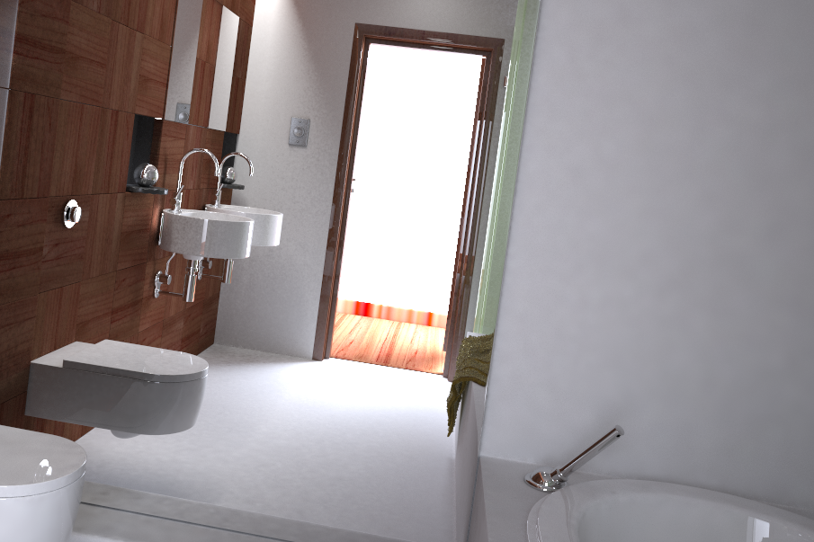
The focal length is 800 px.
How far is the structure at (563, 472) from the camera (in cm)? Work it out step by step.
Edges: (527, 484), (624, 430)
Actual span ≈ 27.1 cm
Apparent span = √((624 - 527)² + (484 - 430)²) = 111 px
Distance = focal length × actual span / apparent span = 800 × 27.1 / 111 = 195.3 cm
